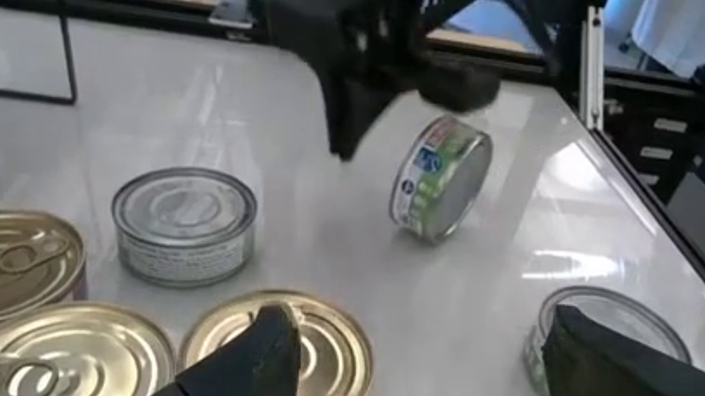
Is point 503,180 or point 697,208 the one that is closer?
point 503,180

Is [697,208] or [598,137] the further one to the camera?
[697,208]

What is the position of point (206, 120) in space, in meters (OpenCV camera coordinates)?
(-0.132, -0.070, 0.519)

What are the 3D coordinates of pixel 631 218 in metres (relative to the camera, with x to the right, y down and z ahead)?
(0.248, 0.018, 0.489)

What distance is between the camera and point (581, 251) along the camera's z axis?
17.03 inches

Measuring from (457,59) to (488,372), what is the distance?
0.492 metres

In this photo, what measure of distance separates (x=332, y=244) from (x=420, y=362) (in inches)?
4.49

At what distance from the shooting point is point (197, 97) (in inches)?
21.76

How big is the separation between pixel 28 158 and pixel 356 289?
269 millimetres

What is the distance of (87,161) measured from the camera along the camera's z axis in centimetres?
43.3

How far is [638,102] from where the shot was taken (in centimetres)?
74.1

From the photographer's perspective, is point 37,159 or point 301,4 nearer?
point 301,4

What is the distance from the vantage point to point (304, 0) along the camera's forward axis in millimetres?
317

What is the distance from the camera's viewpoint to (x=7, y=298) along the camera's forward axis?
0.255m

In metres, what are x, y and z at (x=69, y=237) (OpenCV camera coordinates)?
(-0.146, 0.021, 0.292)

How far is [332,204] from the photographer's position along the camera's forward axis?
43.4cm

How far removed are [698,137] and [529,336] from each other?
60.6 cm

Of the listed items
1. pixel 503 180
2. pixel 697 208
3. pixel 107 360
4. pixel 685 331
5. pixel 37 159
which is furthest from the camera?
pixel 697 208

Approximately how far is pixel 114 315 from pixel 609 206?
0.425 metres

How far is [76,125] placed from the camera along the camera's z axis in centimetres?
47.5

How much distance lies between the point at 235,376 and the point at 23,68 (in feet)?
1.890

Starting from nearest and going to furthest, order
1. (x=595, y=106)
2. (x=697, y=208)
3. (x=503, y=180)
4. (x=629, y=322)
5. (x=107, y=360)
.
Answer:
(x=107, y=360) → (x=629, y=322) → (x=503, y=180) → (x=595, y=106) → (x=697, y=208)

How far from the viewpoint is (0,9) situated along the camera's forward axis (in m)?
0.662
